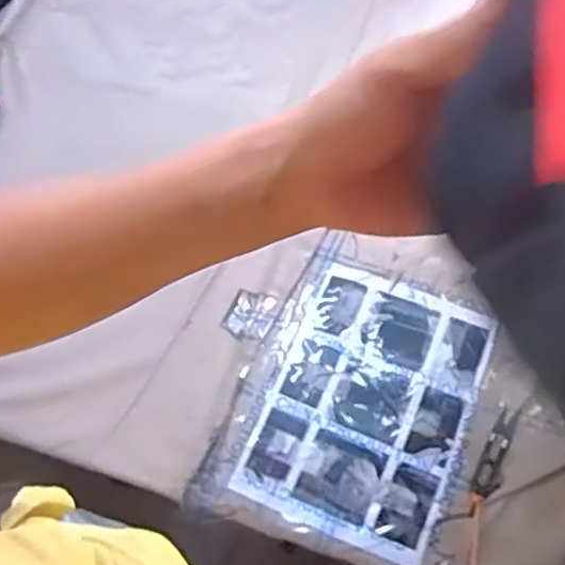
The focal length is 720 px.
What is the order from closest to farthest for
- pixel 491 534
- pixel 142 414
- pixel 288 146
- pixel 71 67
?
pixel 288 146, pixel 491 534, pixel 142 414, pixel 71 67

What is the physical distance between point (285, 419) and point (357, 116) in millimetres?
515

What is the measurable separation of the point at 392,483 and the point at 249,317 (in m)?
0.240

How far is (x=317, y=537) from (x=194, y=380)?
211 millimetres

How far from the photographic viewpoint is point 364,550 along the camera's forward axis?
2.319 feet

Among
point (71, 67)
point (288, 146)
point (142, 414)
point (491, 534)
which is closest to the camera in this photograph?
point (288, 146)

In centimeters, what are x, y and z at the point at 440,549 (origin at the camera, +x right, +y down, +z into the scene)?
(15.5, 26.2, 70.4)

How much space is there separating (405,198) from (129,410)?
1.752 ft

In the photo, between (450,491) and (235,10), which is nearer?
(450,491)

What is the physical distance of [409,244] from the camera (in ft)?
2.838

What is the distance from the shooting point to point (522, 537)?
70.9 centimetres

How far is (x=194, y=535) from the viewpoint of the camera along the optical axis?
1.258 m

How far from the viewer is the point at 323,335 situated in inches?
31.91

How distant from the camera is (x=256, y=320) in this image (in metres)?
0.822

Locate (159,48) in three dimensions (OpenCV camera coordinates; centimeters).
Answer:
(-17.3, -33.0, 100.5)

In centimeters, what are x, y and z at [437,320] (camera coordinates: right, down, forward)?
(17.6, 4.4, 81.1)

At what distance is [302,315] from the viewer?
824 millimetres

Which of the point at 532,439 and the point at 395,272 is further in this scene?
the point at 395,272

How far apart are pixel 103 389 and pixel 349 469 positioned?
0.285 m

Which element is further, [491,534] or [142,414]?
[142,414]

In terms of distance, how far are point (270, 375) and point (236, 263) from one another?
0.143 m

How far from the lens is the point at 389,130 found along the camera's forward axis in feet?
1.022

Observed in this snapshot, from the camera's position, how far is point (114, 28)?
1.035 metres
